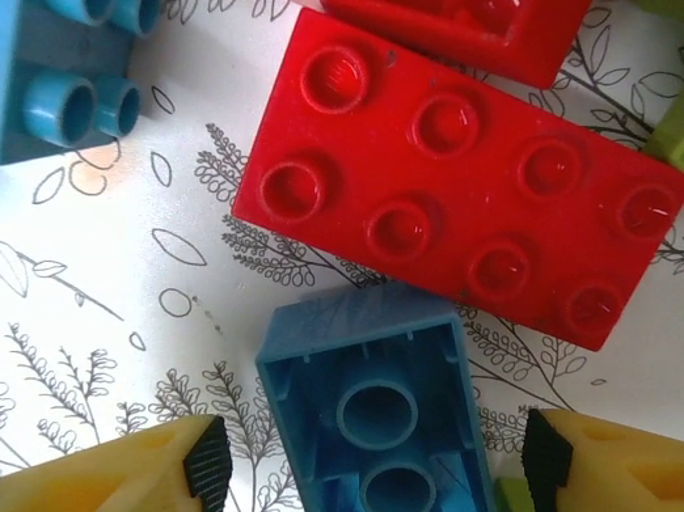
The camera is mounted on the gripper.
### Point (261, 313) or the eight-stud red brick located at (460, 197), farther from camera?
point (261, 313)

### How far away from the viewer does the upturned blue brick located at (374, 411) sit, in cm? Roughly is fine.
approx. 9 cm

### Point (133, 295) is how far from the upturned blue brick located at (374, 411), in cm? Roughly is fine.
approx. 5 cm

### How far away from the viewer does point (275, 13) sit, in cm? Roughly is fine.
approx. 9 cm

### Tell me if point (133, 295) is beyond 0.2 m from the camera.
no

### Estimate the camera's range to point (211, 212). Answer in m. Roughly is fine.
approx. 0.10 m

